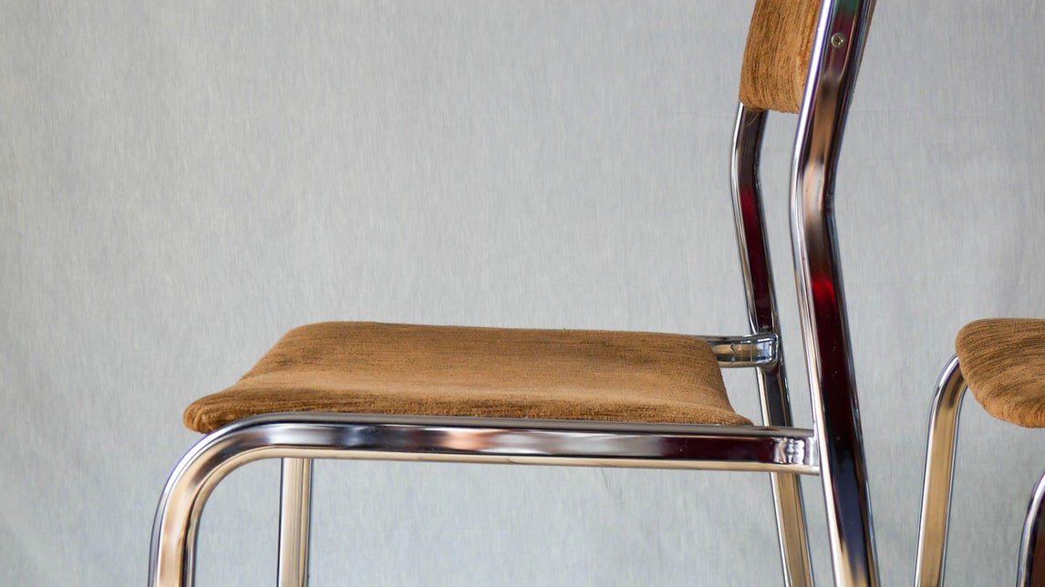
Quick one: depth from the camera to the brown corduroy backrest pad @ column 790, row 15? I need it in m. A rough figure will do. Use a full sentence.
The brown corduroy backrest pad @ column 790, row 15 is at a depth of 1.54 metres.
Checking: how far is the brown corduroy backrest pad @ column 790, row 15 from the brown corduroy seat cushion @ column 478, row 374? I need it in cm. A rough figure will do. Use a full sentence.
The real-world distance between the brown corduroy backrest pad @ column 790, row 15 and the brown corduroy seat cushion @ column 478, row 374 is approximately 35 centimetres.
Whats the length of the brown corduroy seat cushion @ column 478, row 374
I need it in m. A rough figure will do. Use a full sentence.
Along its longest axis, the brown corduroy seat cushion @ column 478, row 374 measures 0.38 metres.
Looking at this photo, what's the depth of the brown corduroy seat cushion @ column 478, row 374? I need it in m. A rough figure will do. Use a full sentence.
From the viewpoint of this photo, the brown corduroy seat cushion @ column 478, row 374 is 1.50 metres away.
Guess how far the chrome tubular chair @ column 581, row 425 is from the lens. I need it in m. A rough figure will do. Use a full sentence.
From where the picture was taken, the chrome tubular chair @ column 581, row 425 is about 1.32 metres away.
